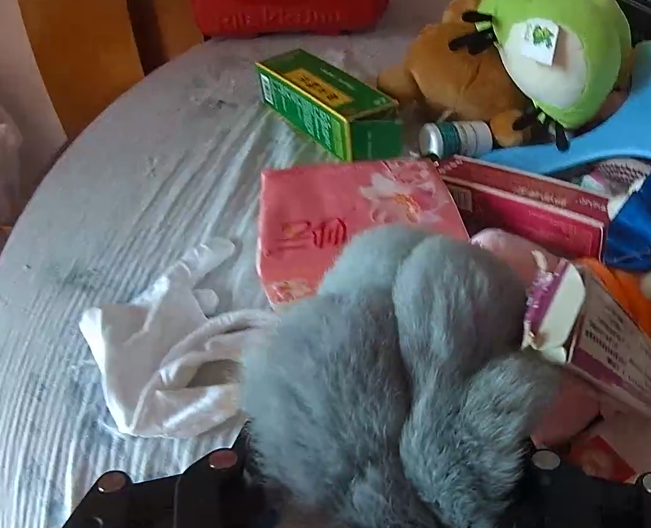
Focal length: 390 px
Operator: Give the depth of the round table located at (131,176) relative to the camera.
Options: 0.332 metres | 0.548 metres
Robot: 0.332 metres
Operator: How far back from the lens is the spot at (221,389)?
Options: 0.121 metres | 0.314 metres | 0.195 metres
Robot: 0.195 metres
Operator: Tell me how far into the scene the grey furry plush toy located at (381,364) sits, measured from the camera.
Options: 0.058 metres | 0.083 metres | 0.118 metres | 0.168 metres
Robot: 0.083 metres
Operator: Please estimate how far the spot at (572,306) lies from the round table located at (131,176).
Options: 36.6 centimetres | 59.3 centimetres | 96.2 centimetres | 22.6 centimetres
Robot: 36.6 centimetres
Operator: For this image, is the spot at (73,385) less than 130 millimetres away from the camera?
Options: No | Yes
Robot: No
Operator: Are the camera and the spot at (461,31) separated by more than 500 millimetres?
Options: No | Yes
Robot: No
